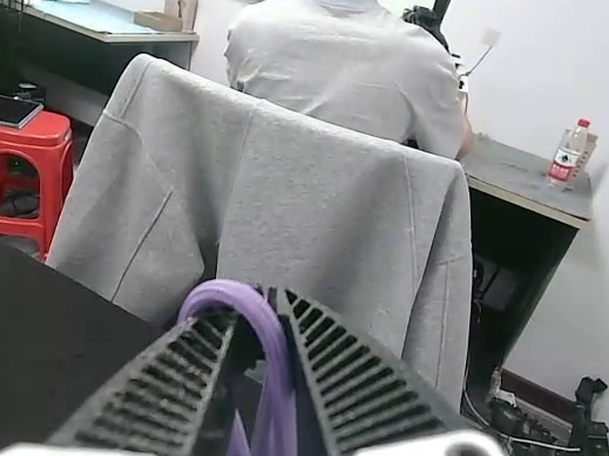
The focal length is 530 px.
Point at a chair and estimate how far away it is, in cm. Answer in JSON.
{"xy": [251, 211], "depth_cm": 66.5}
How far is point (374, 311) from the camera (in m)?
0.658
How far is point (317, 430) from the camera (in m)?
0.093
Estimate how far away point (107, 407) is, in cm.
9.0
